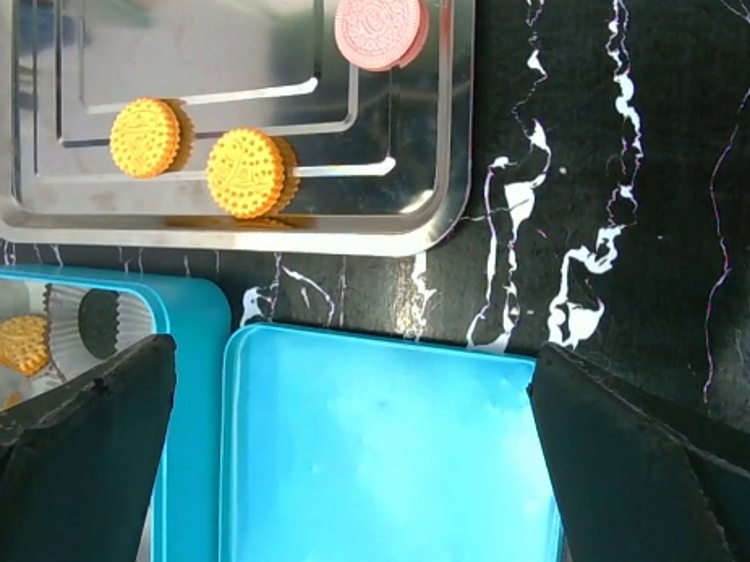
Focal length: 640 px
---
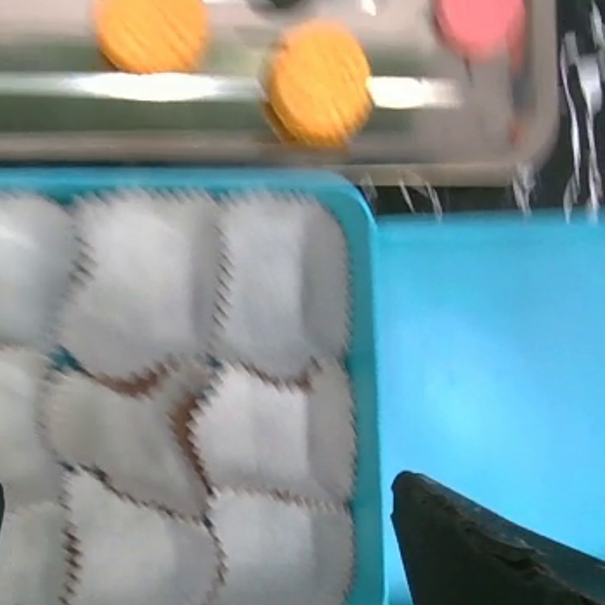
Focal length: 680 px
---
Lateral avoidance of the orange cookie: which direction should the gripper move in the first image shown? Right
